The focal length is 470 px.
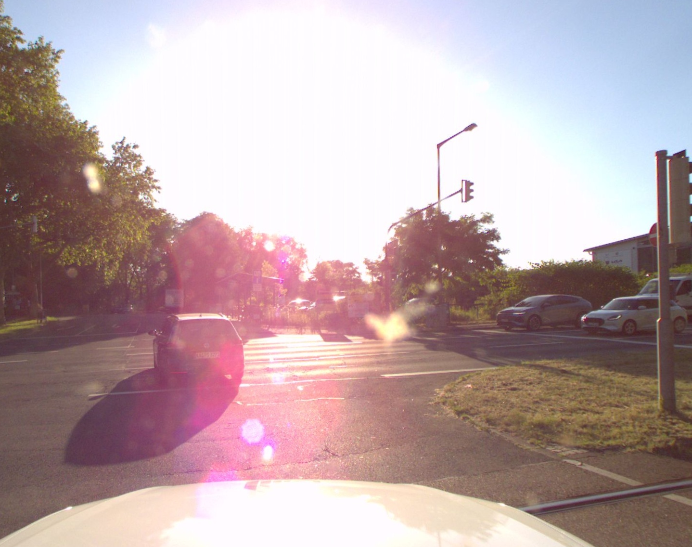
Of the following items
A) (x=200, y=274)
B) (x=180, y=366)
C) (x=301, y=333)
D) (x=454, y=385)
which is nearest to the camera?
(x=180, y=366)

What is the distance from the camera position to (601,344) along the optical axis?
17.0 metres

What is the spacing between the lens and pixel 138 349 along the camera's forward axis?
18.0 metres

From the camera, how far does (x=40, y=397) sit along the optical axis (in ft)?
26.3

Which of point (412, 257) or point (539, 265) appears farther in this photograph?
point (539, 265)

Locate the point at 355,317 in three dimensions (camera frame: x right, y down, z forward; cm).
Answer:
(37, 255, 2712)

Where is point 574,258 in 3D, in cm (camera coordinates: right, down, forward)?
(1500, -86, 3427)

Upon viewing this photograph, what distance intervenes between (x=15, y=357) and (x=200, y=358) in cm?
1266

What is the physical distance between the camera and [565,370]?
10159 mm

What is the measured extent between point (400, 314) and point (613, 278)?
15031mm

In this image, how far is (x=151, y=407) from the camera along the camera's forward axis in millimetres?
7060

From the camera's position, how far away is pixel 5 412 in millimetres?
6752

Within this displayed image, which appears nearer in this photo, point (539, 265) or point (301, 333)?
point (301, 333)

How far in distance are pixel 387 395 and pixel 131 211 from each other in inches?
1258

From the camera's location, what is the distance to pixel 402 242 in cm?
2860

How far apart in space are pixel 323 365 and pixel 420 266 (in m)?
15.9

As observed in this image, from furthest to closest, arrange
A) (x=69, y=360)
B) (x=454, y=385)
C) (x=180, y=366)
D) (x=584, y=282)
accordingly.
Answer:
(x=584, y=282), (x=69, y=360), (x=454, y=385), (x=180, y=366)

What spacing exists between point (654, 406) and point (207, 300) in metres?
69.7

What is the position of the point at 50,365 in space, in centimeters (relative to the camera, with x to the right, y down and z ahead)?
(-921, 279, 1317)

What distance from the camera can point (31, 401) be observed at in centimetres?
773

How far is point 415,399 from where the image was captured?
7.80 m

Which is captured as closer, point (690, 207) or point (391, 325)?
point (690, 207)

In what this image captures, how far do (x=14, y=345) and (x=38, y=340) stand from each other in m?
3.07
